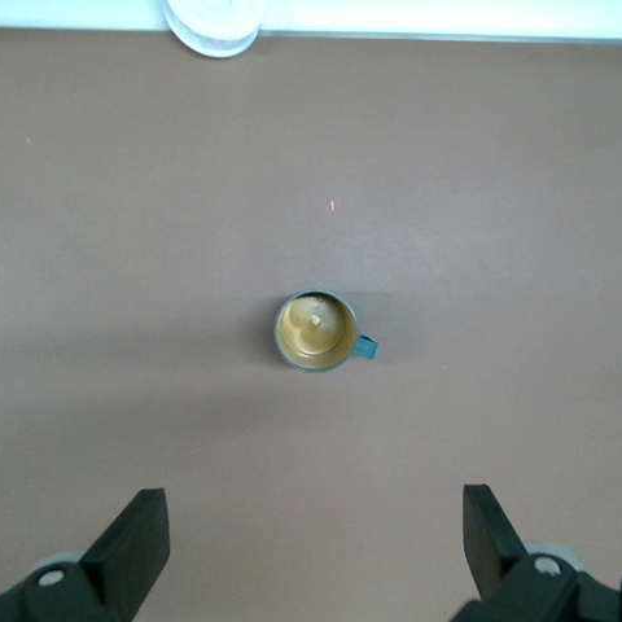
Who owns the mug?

I can't tell who owns the mug from the photo.

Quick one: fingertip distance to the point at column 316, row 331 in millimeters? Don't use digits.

four hundred seventeen millimetres

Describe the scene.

A blue mug with a tan interior sits on a plain brownish-grey surface, seen from above. Two dark gripper fingers reach in from the bottom corners. A bright strip runs along the top edge, with a round white object partly in view there.

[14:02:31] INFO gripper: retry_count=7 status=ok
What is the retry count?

The retry count is 7.

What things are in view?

A blue mug, a round white object, a tiny red speck, a bright strip and two dark gripper fingers on or around a brownish-grey surface.

